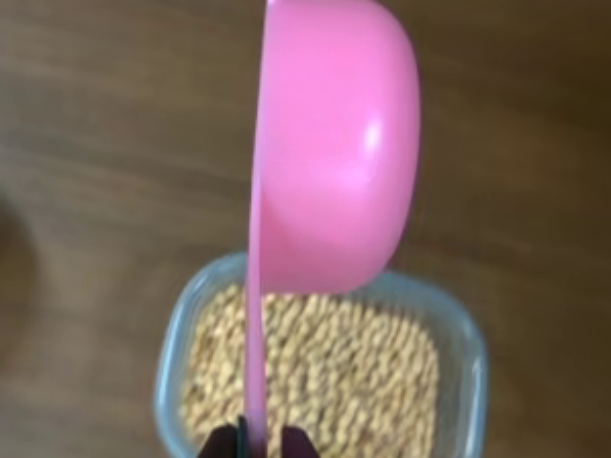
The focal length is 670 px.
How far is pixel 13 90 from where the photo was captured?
0.430 meters

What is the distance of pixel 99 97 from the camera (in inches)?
17.19

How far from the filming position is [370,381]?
36.4 cm

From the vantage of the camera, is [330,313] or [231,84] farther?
[231,84]

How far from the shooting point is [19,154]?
0.417m

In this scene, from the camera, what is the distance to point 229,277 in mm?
342

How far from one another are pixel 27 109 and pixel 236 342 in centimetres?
22.1

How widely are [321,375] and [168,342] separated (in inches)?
3.28

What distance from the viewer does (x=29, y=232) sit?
403 millimetres

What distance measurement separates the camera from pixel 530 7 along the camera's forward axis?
0.505 meters

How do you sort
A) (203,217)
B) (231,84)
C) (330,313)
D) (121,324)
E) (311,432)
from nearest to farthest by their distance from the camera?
(311,432) < (330,313) < (121,324) < (203,217) < (231,84)

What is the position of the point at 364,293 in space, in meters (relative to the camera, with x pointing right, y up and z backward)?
(0.031, -0.035, -0.361)

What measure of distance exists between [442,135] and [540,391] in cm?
17.6

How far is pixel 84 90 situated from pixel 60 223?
0.095 metres

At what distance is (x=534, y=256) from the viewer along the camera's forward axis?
443mm

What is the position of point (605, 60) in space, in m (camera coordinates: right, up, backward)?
(0.220, 0.124, -0.498)

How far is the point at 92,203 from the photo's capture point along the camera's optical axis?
414mm

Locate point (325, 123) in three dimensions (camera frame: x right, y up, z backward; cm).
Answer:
(0.3, 1.6, -9.8)

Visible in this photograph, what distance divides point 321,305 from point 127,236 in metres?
0.134

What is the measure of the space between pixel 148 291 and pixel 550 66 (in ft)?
1.076

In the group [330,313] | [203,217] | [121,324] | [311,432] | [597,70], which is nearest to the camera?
[311,432]

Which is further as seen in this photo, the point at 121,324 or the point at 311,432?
the point at 121,324
